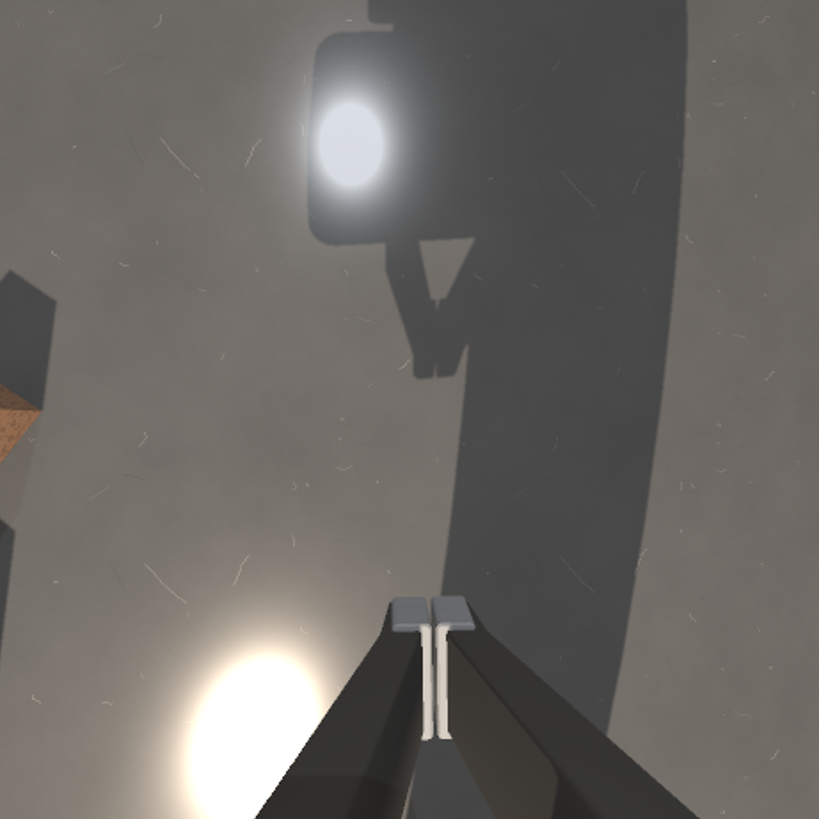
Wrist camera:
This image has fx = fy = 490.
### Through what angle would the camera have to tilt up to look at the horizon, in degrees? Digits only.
81

